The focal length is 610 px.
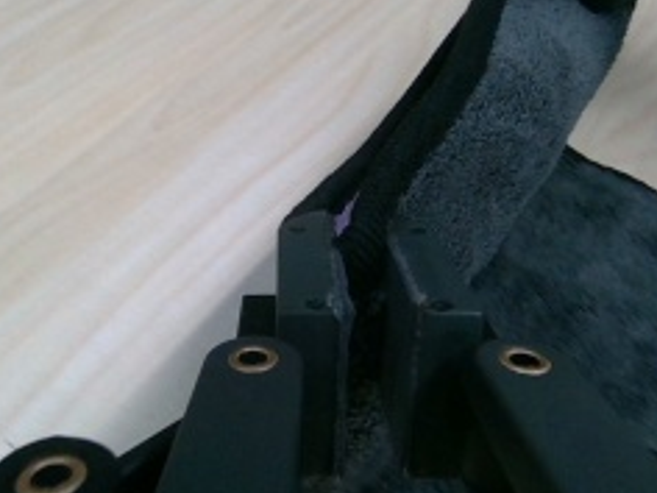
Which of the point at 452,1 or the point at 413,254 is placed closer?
the point at 413,254

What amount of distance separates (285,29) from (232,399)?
28.0cm

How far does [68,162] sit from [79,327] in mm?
77

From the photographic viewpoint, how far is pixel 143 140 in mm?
254

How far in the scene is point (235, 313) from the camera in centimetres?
21.0

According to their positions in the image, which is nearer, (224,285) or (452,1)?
(224,285)

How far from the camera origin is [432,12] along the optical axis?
33.7cm

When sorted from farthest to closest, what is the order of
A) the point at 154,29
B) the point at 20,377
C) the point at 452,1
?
1. the point at 452,1
2. the point at 154,29
3. the point at 20,377

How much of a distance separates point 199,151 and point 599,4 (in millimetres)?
158

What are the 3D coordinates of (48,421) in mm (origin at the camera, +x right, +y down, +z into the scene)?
(-85, 53, 180)

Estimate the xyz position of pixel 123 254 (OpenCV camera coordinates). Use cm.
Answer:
(-7.5, 0.3, 21.9)

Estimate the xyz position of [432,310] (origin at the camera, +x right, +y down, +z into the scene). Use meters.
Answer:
(0.013, 0.008, 0.079)

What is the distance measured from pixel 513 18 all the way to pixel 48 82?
206 millimetres

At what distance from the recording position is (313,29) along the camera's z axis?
0.315 m

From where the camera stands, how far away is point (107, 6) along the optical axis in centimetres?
30.6

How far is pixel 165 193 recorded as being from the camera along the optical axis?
238mm

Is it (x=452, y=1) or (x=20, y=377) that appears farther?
(x=452, y=1)

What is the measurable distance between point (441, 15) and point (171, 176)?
0.616 feet

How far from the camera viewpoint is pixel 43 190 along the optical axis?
231mm

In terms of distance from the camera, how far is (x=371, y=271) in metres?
0.109

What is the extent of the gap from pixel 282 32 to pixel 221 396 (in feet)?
0.909

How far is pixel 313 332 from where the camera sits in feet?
0.263

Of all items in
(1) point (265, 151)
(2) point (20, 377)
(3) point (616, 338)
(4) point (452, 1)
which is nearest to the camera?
(2) point (20, 377)
